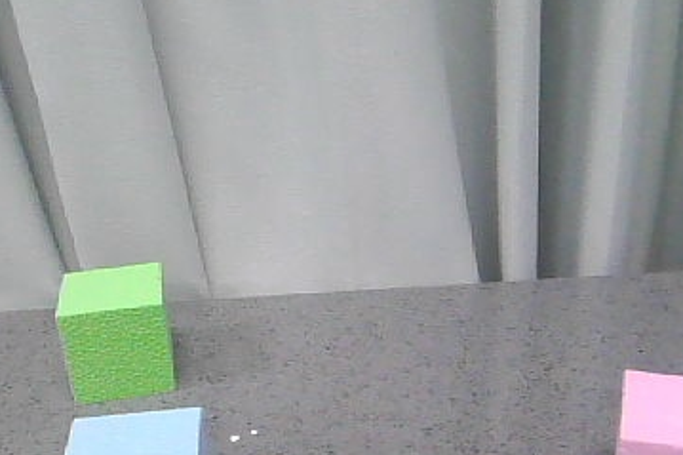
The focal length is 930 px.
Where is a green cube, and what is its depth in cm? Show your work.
Position in the image: (113, 318)
Opposite edges: (105, 269), (123, 396)
Span in the image = √((123 - 105)² + (396 - 269)²) = 128 px
Physical span ≈ 7.8 cm
Distance = focal length × physical span / span in the image = 930 × 7.8 / 128 = 56.7 cm
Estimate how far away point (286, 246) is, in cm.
67.5
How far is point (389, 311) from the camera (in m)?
0.65
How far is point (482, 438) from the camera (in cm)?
50.5
